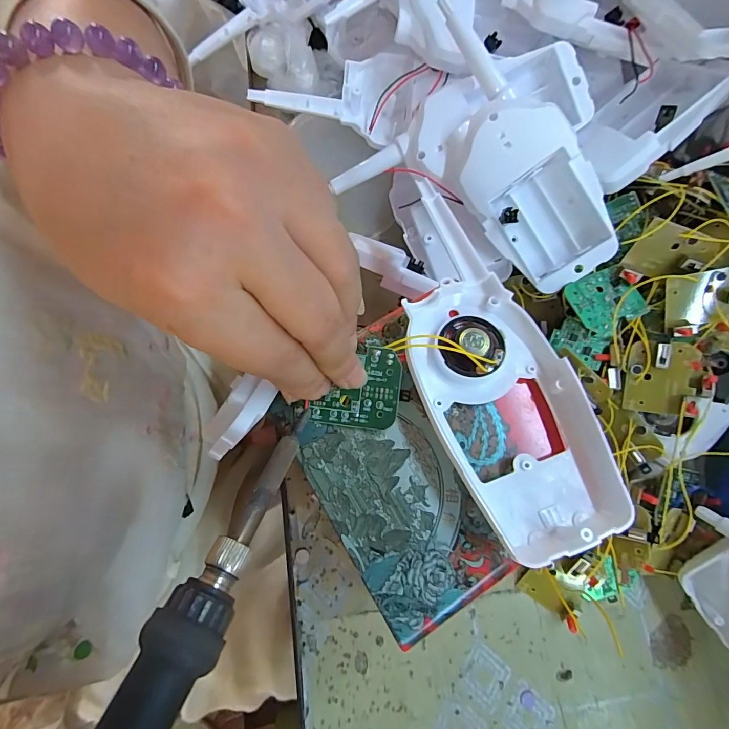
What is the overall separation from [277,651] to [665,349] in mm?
358

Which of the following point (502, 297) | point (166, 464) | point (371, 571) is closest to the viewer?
point (371, 571)

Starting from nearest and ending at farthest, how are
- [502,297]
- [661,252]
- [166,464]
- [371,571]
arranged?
1. [371,571]
2. [502,297]
3. [661,252]
4. [166,464]

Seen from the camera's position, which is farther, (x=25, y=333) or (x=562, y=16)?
(x=562, y=16)

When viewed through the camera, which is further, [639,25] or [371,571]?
[639,25]

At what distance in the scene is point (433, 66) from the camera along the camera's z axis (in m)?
0.249

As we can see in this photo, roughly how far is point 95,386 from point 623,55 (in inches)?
14.52

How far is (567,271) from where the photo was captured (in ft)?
0.773

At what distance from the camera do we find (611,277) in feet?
0.774

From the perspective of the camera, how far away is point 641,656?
0.230m

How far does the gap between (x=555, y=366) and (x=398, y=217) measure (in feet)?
0.517

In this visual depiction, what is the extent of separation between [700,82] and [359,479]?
300 mm

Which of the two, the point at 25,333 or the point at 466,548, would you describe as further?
the point at 25,333

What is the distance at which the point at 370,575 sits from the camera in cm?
15.1

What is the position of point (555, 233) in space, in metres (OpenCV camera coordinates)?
(0.117, -0.080, 0.242)

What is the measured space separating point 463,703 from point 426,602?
0.415 ft

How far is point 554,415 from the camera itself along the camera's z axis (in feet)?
0.549

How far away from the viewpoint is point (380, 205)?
0.948 feet

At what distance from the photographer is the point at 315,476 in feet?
0.529

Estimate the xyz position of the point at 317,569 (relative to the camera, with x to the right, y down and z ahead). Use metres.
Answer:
(-0.028, 0.122, 0.236)

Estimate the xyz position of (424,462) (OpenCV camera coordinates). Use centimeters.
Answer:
(2.5, 4.0, 16.4)

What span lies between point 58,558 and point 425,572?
17.9 centimetres

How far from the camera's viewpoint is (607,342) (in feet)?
0.793
